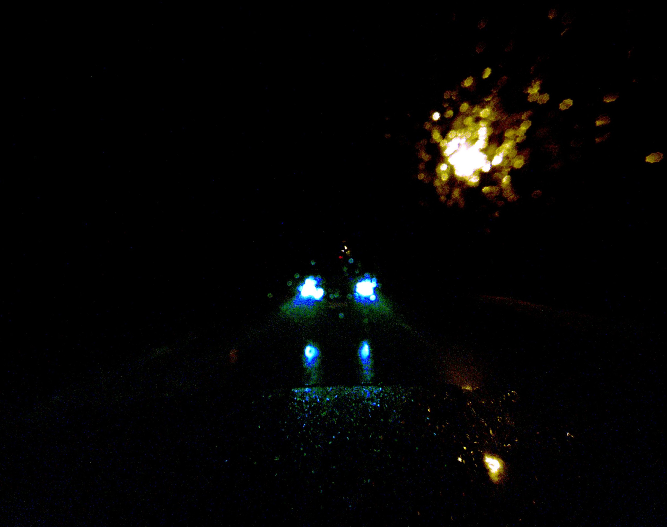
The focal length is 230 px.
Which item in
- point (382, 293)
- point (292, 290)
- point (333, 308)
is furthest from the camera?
point (292, 290)

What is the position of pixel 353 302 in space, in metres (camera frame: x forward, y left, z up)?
(5.76, -0.47, -0.89)

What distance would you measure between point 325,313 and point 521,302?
7779 mm

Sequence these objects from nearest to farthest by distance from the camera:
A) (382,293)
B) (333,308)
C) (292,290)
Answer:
(333,308)
(382,293)
(292,290)

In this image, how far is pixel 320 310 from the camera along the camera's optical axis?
568cm

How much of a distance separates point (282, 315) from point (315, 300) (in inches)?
88.5

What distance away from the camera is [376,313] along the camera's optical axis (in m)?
7.49

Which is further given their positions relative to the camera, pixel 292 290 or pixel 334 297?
pixel 292 290

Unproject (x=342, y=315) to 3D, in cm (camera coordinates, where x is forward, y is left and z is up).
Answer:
(583, -19, -123)

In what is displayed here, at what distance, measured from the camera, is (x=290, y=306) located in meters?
8.97

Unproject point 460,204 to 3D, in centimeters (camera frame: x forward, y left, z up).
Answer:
(1499, -805, 395)

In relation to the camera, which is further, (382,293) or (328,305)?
(382,293)

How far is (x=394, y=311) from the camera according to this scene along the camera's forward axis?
7.64 meters

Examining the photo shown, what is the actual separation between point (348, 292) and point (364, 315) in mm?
723

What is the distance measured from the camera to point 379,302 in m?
9.28

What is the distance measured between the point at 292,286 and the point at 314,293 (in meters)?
11.0

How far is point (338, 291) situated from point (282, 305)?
3.84 metres

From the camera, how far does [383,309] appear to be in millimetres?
7957

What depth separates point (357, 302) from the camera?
588 centimetres

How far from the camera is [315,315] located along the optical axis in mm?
5716

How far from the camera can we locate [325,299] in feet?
18.7

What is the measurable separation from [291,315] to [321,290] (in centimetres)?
206
